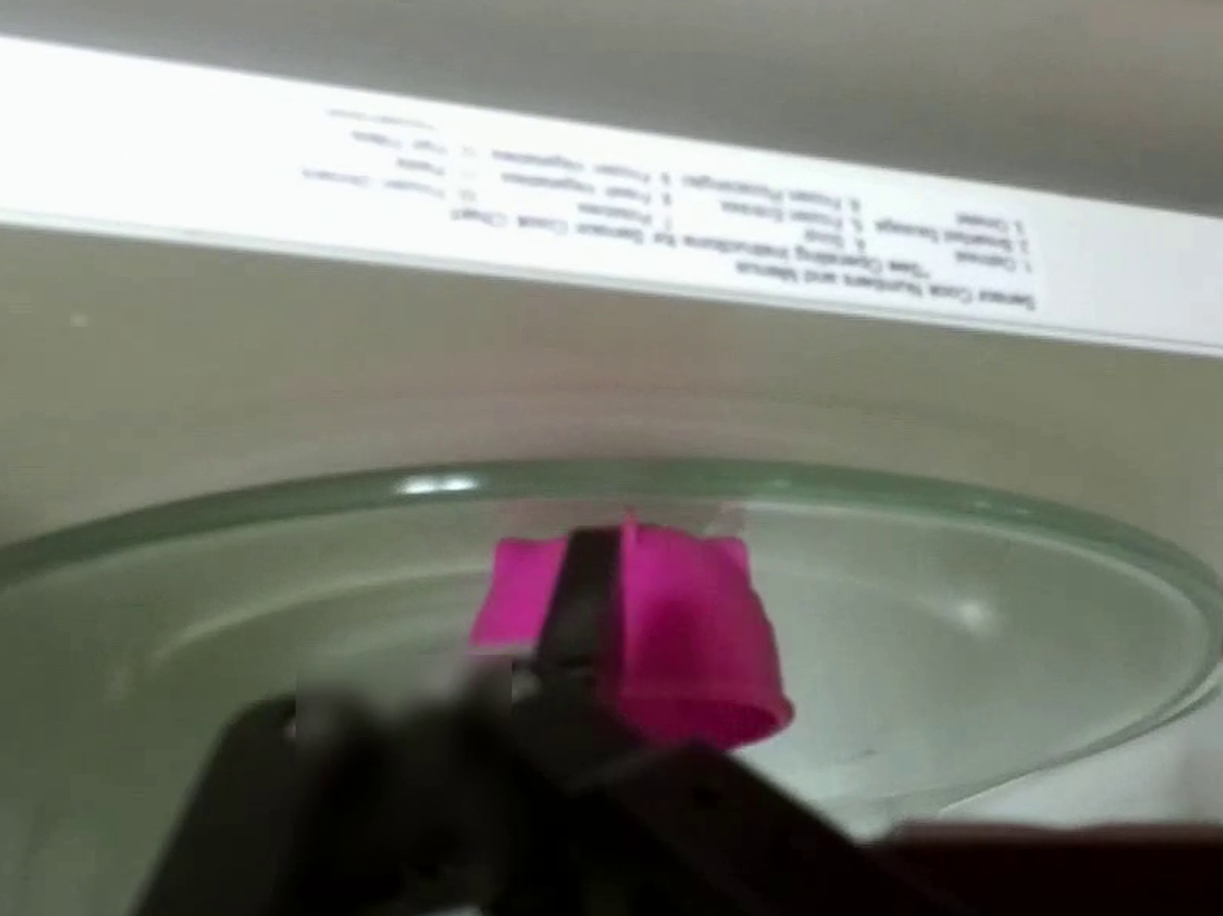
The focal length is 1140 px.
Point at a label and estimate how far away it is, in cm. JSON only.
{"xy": [548, 195], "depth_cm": 17.7}
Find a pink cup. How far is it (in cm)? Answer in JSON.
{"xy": [693, 689], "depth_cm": 18.6}
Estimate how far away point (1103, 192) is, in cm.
25.1
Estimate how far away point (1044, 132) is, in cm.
23.4
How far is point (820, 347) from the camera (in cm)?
19.4
